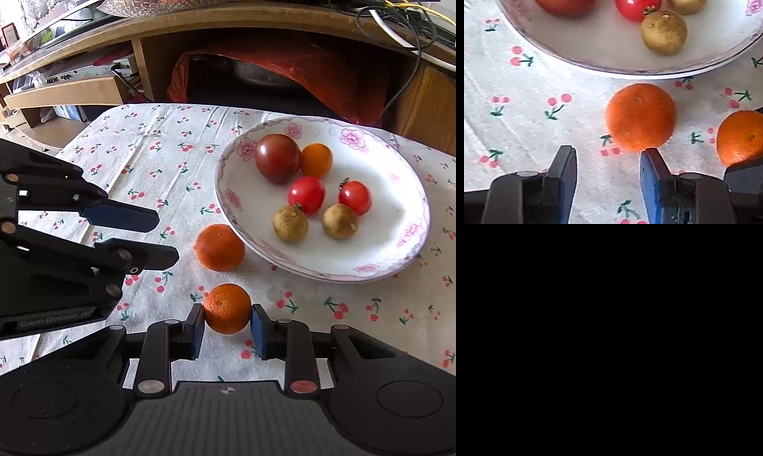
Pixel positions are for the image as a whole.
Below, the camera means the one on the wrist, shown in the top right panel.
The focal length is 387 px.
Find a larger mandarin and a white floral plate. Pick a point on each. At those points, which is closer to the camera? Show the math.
Larger mandarin: at (640, 117), depth: about 17.8 cm
White floral plate: at (756, 18), depth: about 21.1 cm
Comparison: 17.8 < 21.1
Answer: larger mandarin
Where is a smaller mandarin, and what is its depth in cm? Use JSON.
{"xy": [746, 138], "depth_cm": 16.1}
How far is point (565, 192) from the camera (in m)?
0.117
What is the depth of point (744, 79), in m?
0.219
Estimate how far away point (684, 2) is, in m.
0.229
